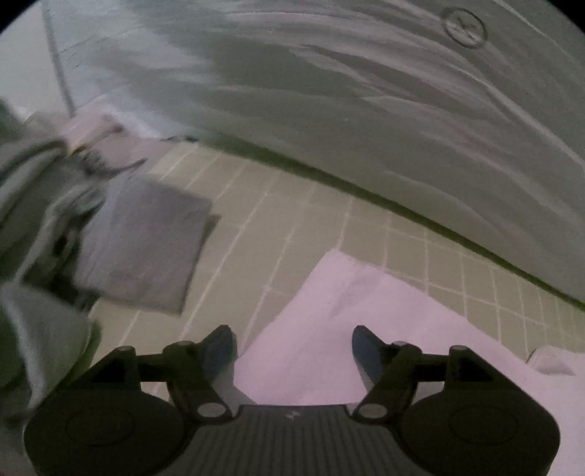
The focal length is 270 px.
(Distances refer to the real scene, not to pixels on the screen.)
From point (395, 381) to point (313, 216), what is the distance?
161 millimetres

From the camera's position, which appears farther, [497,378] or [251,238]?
[251,238]

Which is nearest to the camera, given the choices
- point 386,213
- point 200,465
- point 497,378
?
point 200,465

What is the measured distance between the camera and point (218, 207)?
0.692 ft

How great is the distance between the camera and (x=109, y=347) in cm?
13.3

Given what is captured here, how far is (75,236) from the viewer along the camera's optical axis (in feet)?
0.49

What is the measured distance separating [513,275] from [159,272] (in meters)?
0.30

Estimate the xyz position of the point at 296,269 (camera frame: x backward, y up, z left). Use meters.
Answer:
(-0.182, -0.006, -0.005)

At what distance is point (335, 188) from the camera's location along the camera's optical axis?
240 mm

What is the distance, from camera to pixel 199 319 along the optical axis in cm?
15.3

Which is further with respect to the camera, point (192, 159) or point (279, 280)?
point (192, 159)

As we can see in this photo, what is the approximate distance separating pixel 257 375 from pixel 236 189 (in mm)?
156

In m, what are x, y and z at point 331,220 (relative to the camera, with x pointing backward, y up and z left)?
(-0.213, 0.032, -0.034)

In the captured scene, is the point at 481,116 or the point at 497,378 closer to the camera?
the point at 497,378

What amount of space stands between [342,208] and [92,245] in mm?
198

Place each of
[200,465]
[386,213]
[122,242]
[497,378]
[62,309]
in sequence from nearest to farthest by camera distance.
1. [200,465]
2. [497,378]
3. [62,309]
4. [122,242]
5. [386,213]

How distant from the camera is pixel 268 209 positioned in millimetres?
214

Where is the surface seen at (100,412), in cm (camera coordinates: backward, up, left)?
(-4.8, -3.8, 4.7)

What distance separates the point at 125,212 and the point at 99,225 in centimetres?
2.2

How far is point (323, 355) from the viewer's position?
146 millimetres

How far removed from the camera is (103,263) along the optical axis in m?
0.15

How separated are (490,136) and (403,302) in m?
0.14

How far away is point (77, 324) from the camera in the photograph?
13.0cm
